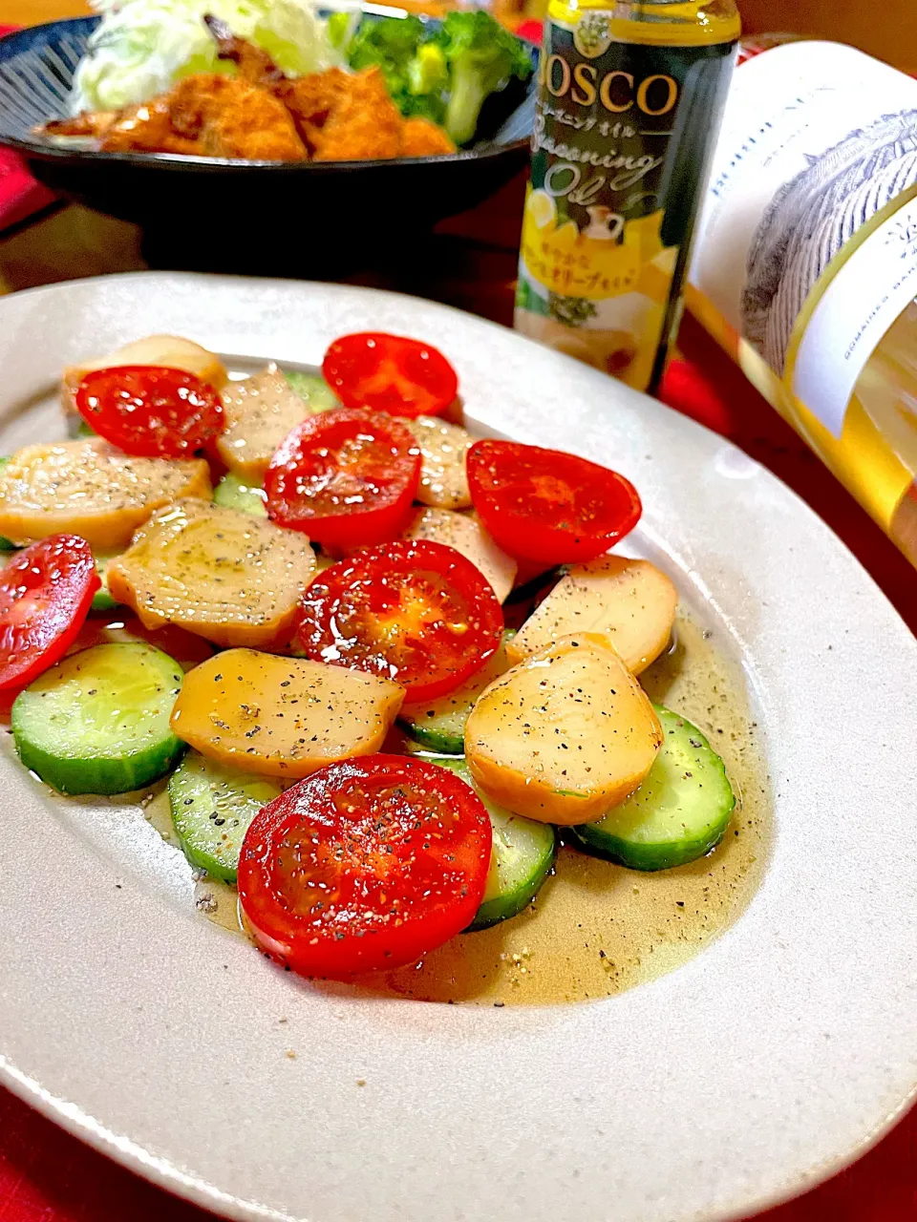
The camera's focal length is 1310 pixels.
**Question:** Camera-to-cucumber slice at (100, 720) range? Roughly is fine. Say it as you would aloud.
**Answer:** Twenty-three centimetres.

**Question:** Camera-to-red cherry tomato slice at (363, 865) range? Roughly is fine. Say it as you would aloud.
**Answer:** Twenty-one centimetres.

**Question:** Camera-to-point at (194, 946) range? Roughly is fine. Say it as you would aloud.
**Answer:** Twenty centimetres.

